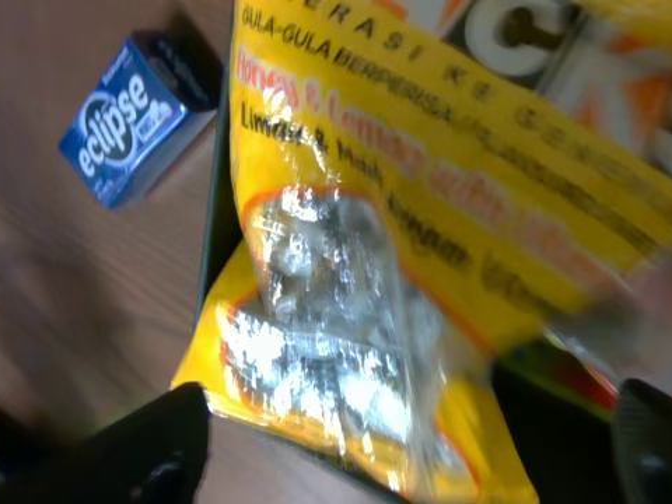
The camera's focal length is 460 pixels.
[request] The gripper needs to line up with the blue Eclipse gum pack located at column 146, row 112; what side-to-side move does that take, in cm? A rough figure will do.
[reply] Left: 10 cm
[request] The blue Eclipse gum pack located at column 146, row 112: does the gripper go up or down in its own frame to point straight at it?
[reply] Up
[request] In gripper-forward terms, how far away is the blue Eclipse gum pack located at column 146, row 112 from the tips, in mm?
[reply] About 113 mm
